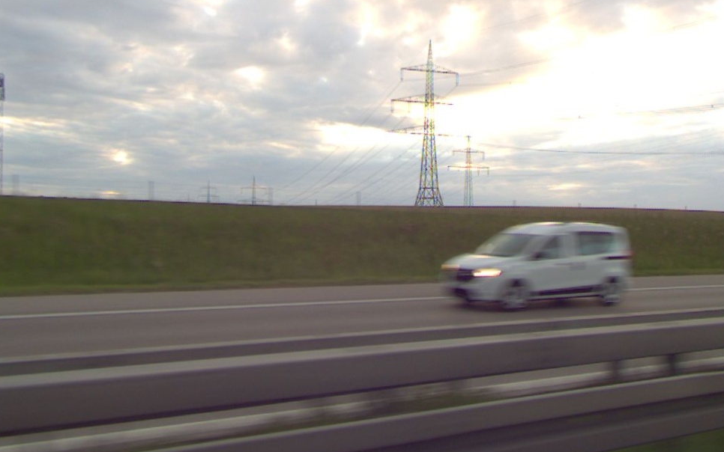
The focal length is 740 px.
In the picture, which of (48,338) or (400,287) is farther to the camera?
(400,287)

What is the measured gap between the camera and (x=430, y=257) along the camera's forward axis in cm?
2578

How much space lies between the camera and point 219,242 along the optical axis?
24.4m

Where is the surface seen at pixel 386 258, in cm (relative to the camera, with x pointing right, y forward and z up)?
(85, 2524, -108)

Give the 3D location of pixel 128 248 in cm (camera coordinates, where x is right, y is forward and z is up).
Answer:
(-712, 2274, -64)

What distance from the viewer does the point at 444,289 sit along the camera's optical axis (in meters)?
19.0

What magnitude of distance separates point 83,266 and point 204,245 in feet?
14.7

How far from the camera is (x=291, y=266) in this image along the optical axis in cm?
2199

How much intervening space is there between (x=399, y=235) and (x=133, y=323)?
18.1 meters

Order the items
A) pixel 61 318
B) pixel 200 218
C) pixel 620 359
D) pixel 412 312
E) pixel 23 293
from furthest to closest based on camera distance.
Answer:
pixel 200 218
pixel 23 293
pixel 412 312
pixel 61 318
pixel 620 359

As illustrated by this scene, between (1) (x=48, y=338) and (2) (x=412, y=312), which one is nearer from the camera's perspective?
(1) (x=48, y=338)

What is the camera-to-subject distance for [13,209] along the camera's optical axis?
2554 cm

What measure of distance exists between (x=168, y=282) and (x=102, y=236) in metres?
5.39

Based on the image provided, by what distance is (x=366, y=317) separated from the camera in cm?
1358

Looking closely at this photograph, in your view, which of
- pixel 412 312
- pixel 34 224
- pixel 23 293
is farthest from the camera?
pixel 34 224

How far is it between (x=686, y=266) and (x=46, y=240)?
17.6m

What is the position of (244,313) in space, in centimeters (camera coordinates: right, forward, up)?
(-216, 1373, -155)

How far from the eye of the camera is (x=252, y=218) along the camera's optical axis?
28.1 m

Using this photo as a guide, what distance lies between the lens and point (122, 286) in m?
17.4

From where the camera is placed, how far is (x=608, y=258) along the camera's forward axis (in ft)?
53.4

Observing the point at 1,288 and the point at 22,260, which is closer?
the point at 1,288

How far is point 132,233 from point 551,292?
1385cm

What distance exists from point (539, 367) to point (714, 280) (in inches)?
899
